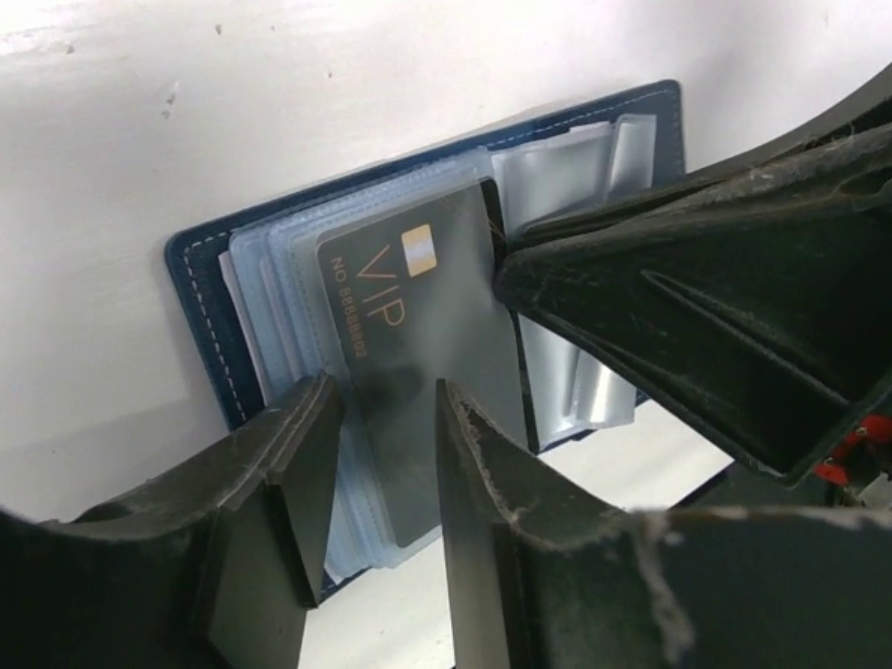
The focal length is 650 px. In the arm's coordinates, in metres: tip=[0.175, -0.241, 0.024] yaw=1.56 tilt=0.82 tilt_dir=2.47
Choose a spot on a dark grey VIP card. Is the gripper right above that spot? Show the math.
Dark grey VIP card: pixel (404, 326)
Where the gripper would land: (360, 375)
Offset right in the picture ~ 0.012 m
Offset up in the picture ~ 0.010 m
Picture right, in the arm's axes = (cos(yaw), sin(yaw)) = (cos(1.56), sin(1.56)) = (0.011, 1.000)
Picture up, in the arm's axes = (-sin(yaw), cos(yaw)) = (-1.000, 0.011)
Move = offset right * picture right + offset up * picture up = 0.012 * (0.011, 1.000) + 0.010 * (-1.000, 0.011) = (-0.010, 0.012) m
Goal = tip + move = (0.175, -0.241) + (-0.010, 0.012) = (0.165, -0.229) m
Length of the move = sqrt((-0.010)**2 + 0.012**2) = 0.016 m
Lined up (within 0.02 m)? 0.016 < 0.02, so yes
